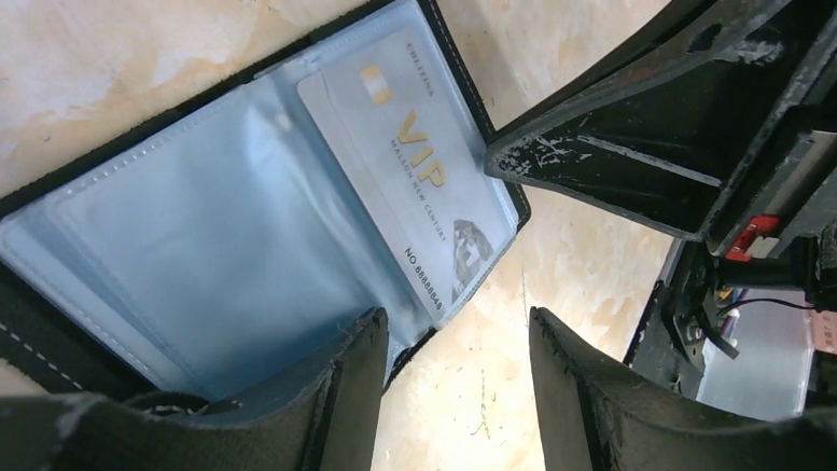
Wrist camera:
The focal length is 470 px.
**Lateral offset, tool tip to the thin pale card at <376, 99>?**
Laterally, the thin pale card lies away from the gripper tips by 2.5 cm to the left.

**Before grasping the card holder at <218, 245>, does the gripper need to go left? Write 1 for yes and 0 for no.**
1

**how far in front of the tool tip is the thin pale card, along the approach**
Measured along the approach axis, the fingertips are short of the thin pale card by 4.8 cm.

